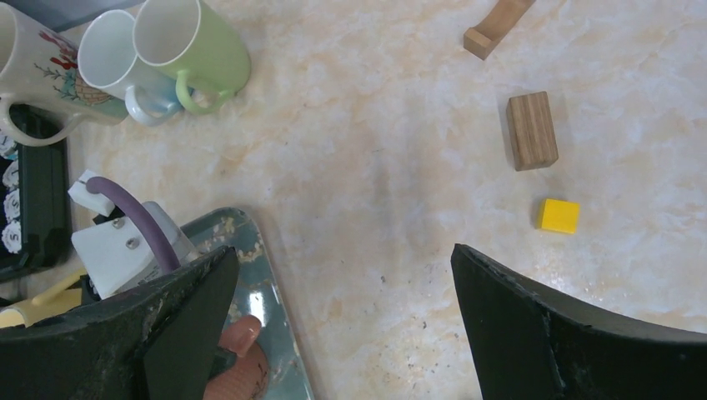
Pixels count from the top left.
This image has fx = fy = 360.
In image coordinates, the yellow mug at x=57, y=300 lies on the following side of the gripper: left.
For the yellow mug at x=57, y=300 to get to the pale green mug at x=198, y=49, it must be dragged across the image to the right.
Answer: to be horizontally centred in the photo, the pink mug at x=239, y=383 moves right.
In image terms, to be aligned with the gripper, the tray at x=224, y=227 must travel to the right.
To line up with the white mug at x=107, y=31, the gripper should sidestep left.
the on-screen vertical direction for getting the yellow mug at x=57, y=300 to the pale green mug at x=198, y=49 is up
